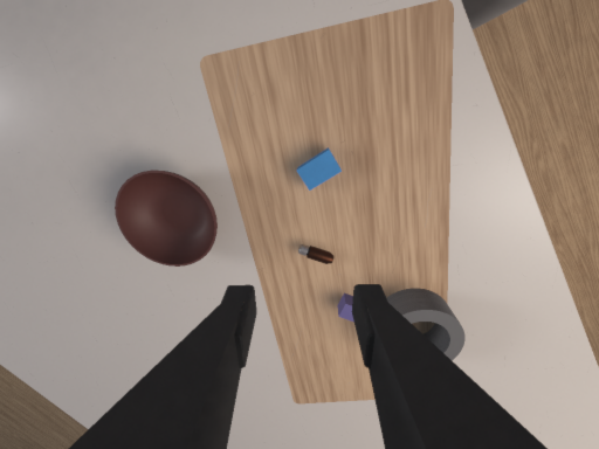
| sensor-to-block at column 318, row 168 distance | 12.9 inches. |
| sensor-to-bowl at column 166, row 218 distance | 15.2 inches. |
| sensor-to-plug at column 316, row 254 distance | 14.9 inches. |
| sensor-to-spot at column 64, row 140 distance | 14.1 inches. |
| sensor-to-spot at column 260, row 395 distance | 20.6 inches. |
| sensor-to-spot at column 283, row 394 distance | 20.4 inches. |
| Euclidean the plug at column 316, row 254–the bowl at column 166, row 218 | 8.6 inches. |
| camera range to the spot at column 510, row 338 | 17.0 inches. |
